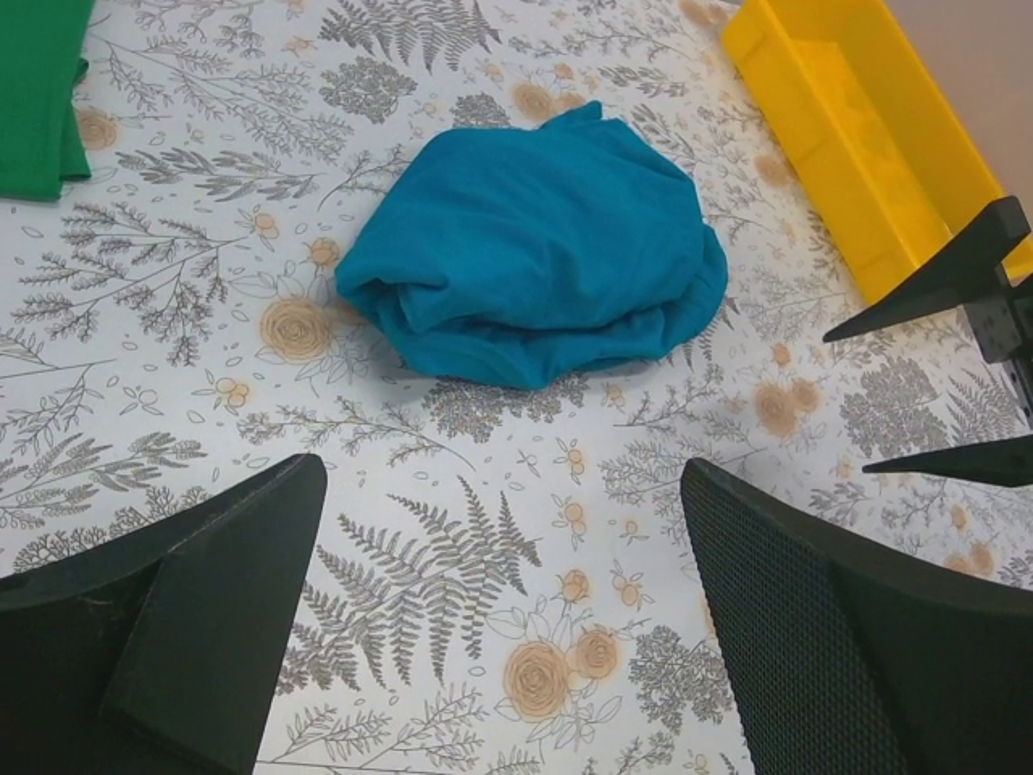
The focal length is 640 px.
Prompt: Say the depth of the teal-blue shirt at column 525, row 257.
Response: ~36 centimetres

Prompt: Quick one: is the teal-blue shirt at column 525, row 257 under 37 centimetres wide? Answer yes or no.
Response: yes

